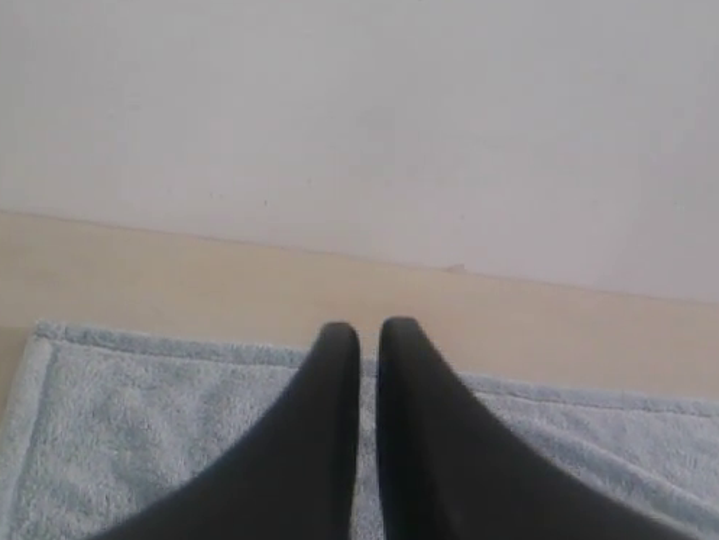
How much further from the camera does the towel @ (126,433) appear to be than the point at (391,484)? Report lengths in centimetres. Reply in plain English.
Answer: Seen from the camera, the towel @ (126,433) lies further off than the point at (391,484) by about 34.2 cm.
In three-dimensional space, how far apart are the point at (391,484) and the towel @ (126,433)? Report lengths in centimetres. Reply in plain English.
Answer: The distance of the point at (391,484) from the towel @ (126,433) is about 37.8 cm.
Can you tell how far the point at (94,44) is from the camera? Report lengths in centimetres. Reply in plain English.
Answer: The estimated depth of the point at (94,44) from the camera is 54.8 cm.
